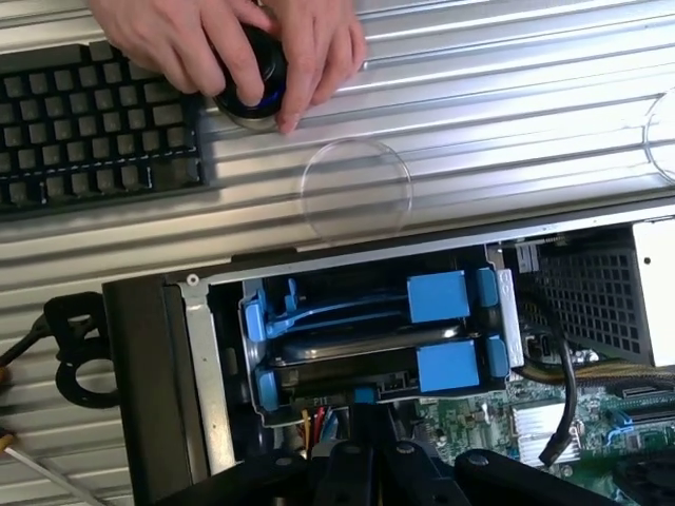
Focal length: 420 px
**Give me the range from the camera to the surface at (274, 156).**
0.354 m or so.

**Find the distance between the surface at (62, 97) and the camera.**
I'd estimate 0.320 m.

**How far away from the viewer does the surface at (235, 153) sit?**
Depth: 0.353 m.

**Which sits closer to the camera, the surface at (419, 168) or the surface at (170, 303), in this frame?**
It's the surface at (170, 303).

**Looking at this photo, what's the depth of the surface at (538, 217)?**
The depth is 0.178 m.

